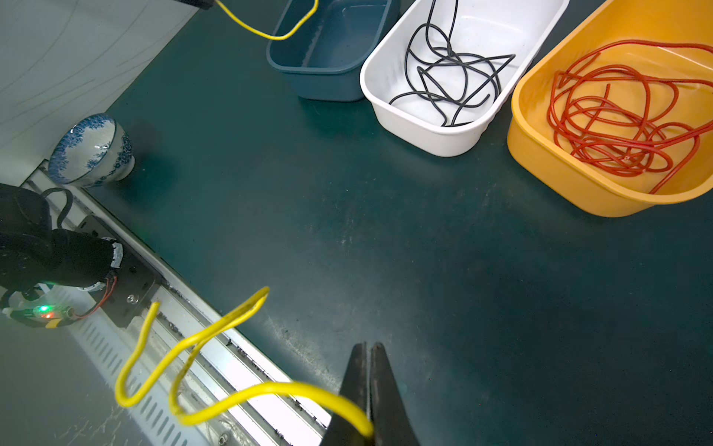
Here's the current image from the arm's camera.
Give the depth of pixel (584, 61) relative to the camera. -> Around 312 mm
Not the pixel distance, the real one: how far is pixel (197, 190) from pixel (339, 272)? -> Around 265 mm
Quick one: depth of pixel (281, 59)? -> Around 376 mm
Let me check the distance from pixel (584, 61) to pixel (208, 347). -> Around 560 mm
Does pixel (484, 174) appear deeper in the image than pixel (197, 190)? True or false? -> False
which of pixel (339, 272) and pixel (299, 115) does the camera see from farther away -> Pixel (299, 115)
